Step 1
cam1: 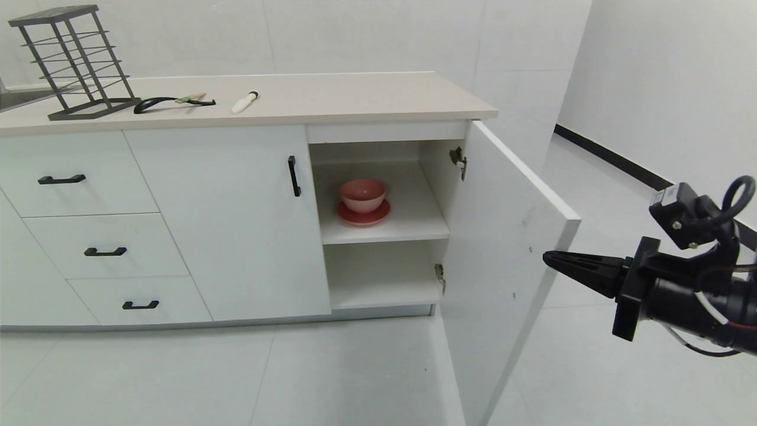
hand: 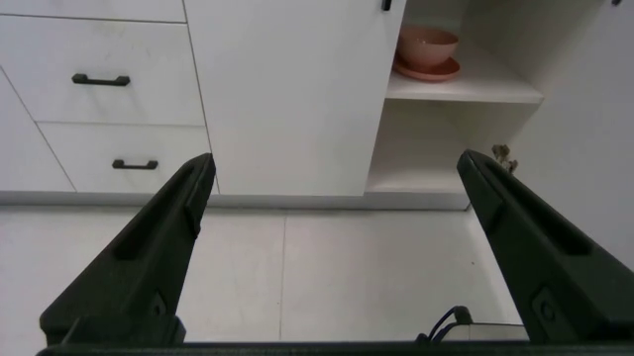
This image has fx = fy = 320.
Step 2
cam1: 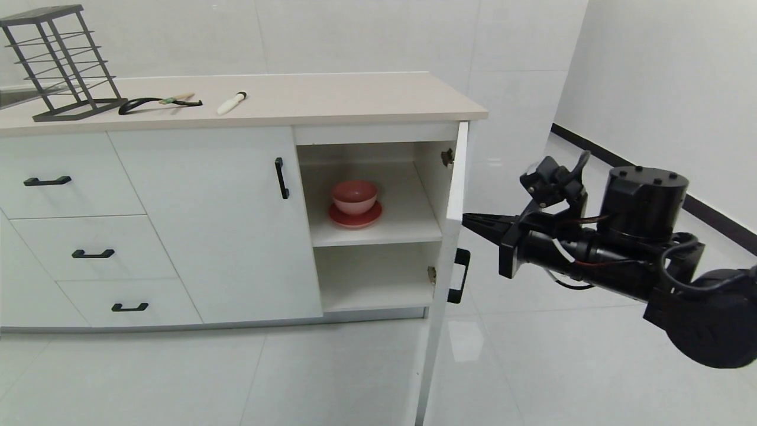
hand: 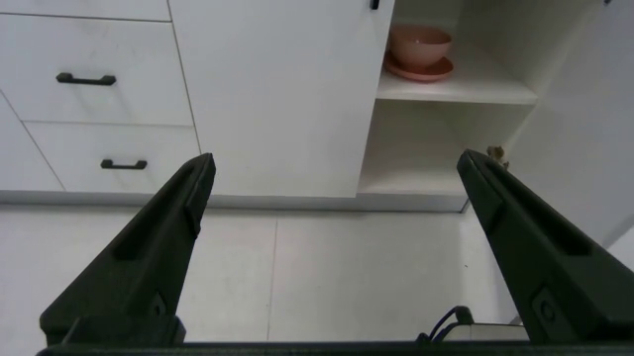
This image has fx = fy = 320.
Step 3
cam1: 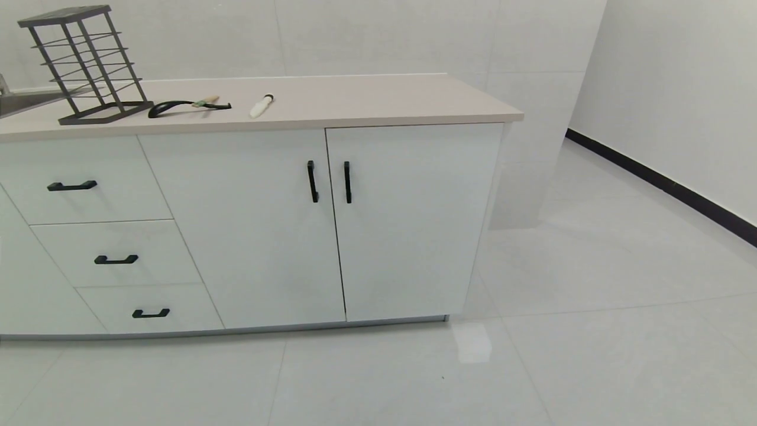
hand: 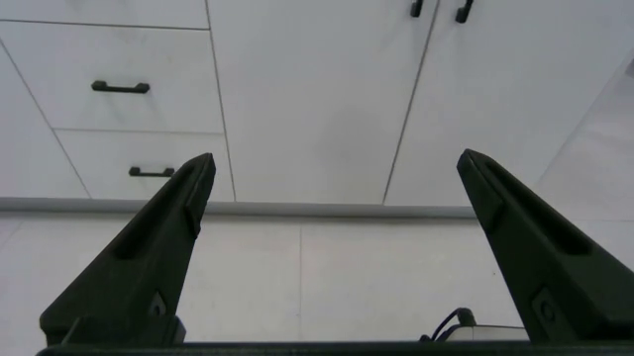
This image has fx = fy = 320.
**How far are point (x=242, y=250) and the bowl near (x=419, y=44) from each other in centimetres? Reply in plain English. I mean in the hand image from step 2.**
The estimated distance from the bowl near (x=419, y=44) to point (x=242, y=250) is 64.7 cm.

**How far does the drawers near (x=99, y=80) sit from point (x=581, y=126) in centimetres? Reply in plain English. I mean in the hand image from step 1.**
The direct distance between point (x=581, y=126) and the drawers near (x=99, y=80) works out to 95.7 cm.

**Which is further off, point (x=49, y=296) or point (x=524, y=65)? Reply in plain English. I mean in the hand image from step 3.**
Between point (x=49, y=296) and point (x=524, y=65), the greater distance from the camera belongs to point (x=49, y=296).

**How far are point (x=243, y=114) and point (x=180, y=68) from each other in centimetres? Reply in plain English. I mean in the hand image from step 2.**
The estimated distance from point (x=180, y=68) to point (x=243, y=114) is 14.5 cm.

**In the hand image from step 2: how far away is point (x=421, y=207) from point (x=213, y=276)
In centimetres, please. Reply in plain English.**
The distance from point (x=213, y=276) to point (x=421, y=207) is 61.2 cm.

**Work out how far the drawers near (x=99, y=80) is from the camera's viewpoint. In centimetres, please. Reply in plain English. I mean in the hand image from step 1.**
The photo places the drawers near (x=99, y=80) at a depth of 63.1 cm.

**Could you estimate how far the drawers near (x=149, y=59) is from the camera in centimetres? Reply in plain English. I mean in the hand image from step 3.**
The drawers near (x=149, y=59) are at a depth of 60.1 cm.

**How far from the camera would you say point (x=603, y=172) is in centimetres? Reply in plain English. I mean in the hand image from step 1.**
Seen from the camera, point (x=603, y=172) lies at a depth of 61.8 cm.

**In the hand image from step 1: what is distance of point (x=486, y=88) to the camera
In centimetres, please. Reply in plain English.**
Point (x=486, y=88) lies at roughly 74.6 cm from the camera.

